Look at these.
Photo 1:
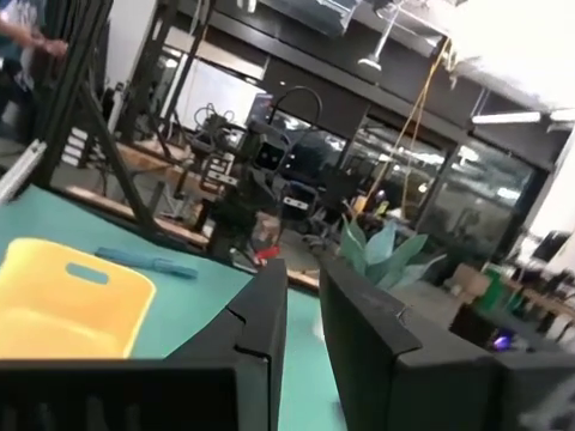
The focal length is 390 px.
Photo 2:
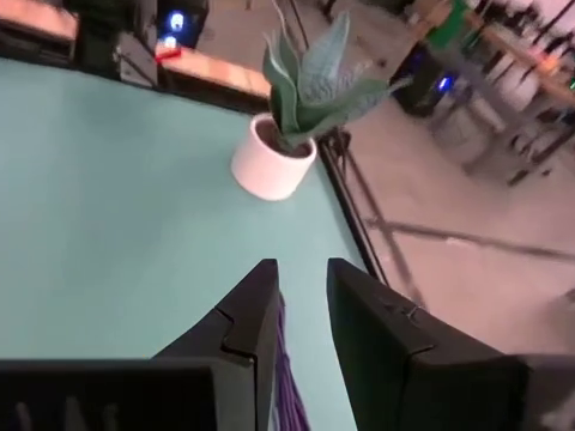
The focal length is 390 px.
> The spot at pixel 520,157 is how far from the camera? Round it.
3.2 meters.
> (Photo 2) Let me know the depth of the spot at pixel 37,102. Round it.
The depth is 0.4 meters.
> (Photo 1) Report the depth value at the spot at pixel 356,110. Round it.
It's roughly 4.4 meters from the lens.
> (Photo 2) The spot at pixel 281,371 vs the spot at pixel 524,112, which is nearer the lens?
The nearer one is the spot at pixel 281,371.
